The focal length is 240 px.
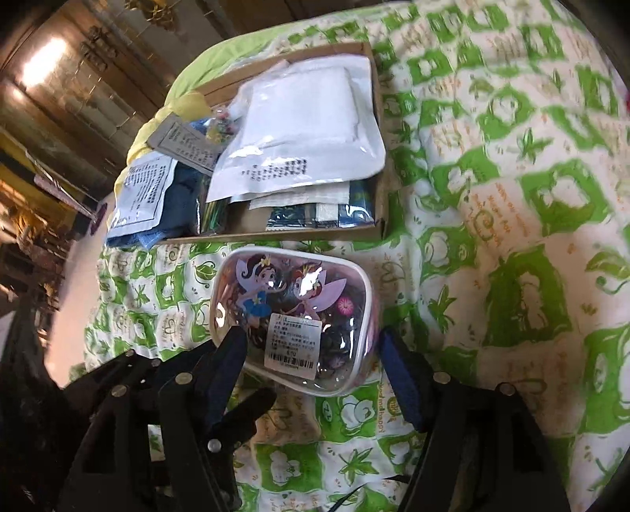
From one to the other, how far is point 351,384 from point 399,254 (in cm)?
8.2

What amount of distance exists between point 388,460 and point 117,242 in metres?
0.257

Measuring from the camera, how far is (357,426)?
116 mm

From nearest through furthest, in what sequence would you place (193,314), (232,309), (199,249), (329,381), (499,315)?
(499,315) → (329,381) → (232,309) → (193,314) → (199,249)

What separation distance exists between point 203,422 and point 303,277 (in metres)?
0.079

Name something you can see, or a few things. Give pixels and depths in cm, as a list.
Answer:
- quilted bed (512, 220): 7.8 cm
- cardboard box (275, 236): 15.0 cm
- cartoon pouch (293, 315): 11.5 cm

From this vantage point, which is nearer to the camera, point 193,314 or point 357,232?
point 357,232

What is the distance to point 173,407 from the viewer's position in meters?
0.056

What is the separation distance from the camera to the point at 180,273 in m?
0.195

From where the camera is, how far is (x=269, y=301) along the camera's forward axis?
12.1cm

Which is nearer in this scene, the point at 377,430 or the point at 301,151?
the point at 377,430

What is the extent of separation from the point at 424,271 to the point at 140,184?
0.738 ft

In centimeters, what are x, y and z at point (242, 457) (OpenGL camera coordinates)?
(-4.8, -13.0, -12.3)

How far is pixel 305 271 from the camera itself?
0.388 ft

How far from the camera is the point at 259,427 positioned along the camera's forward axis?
0.128 m

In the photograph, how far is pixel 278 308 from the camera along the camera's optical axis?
4.66 inches

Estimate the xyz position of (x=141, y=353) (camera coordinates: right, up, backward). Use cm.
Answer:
(-16.6, -8.4, -18.0)

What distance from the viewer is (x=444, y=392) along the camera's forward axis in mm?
63
